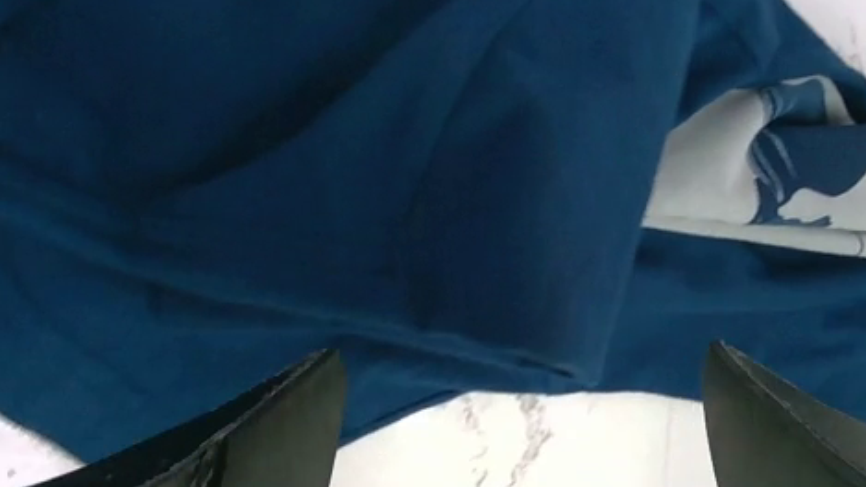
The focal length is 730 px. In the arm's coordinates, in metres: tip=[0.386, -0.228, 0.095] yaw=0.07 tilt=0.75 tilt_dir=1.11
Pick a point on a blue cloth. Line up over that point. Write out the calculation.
Blue cloth: at (272, 104)
Where the gripper would land: (488, 344)
Offset right in the image: about -0.038 m
Offset up in the image: about 0.054 m
Image right, in the arm's axes = (cos(yaw), sin(yaw)) = (cos(0.07), sin(0.07)) = (0.998, 0.070)
Image up, in the arm's axes = (-sin(yaw), cos(yaw)) = (-0.070, 0.998)
Move = offset right * image right + offset up * image up = -0.038 * (0.998, 0.070) + 0.054 * (-0.070, 0.998) = (-0.042, 0.051) m
Goal = tip + move = (0.386, -0.228) + (-0.042, 0.051) = (0.344, -0.177) m
Length of the move = sqrt((-0.042)^2 + 0.051^2) = 0.066 m
Already lined up (within 0.02 m)? 0.066 >= 0.02, so no
